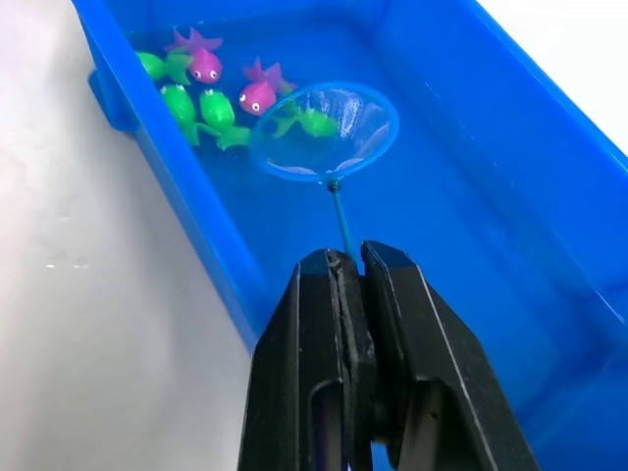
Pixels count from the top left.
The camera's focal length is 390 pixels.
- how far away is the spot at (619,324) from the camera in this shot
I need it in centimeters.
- 21.0 centimeters.
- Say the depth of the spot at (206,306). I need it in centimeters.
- 18.0 centimeters.
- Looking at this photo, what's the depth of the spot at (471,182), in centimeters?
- 24.3 centimeters.
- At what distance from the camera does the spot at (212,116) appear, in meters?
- 0.199 meters.
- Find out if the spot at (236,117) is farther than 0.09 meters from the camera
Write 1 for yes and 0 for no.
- 1
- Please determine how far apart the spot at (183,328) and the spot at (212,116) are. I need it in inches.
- 4.2 inches.
